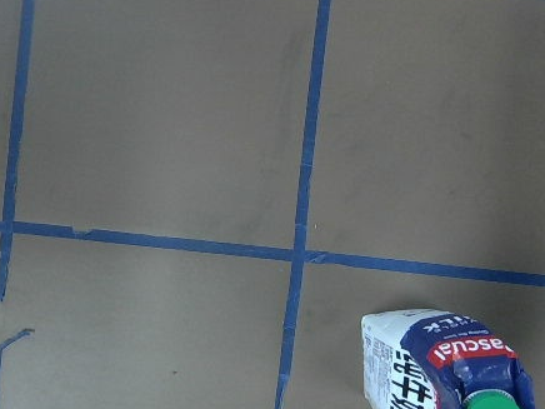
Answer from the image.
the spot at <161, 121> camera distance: 49.4 cm
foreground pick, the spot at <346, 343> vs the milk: the milk
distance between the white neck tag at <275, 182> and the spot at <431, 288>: white neck tag not found
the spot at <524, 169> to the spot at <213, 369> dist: 31.5 cm
